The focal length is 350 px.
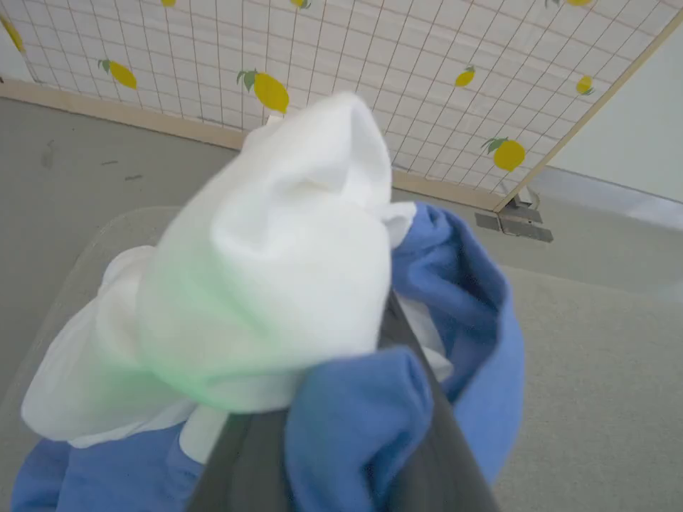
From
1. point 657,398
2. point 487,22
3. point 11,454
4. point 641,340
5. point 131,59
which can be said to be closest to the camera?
point 11,454

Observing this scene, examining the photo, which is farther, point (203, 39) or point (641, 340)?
point (203, 39)

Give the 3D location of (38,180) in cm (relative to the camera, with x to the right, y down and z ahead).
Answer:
(-71.6, -17.9, 77.0)

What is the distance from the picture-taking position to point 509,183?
36.99 inches

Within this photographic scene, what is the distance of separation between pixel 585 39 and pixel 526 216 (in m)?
0.546

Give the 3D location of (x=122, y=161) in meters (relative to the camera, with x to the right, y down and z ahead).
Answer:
(-0.553, -0.241, 0.843)

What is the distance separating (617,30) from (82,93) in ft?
3.762

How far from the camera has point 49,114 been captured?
33.83 inches

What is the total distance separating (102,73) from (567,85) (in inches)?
39.90

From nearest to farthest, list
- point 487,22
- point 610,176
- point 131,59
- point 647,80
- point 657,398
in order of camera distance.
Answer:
point 657,398 → point 487,22 → point 131,59 → point 647,80 → point 610,176

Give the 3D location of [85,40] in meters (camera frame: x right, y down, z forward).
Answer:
(-0.542, -0.459, 0.681)

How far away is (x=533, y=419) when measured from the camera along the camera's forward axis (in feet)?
1.156

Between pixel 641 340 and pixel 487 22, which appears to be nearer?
pixel 641 340

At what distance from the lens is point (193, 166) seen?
885mm

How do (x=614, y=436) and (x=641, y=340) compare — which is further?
(x=641, y=340)

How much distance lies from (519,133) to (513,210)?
1.086 feet

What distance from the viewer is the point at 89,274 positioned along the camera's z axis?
0.345 metres

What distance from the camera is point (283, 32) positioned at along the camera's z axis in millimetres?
647

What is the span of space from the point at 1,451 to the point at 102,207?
25.55 inches

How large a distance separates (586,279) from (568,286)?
2.108ft

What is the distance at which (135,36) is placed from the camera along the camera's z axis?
67.0cm

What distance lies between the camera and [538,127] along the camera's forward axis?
787 mm

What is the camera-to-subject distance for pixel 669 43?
761 millimetres
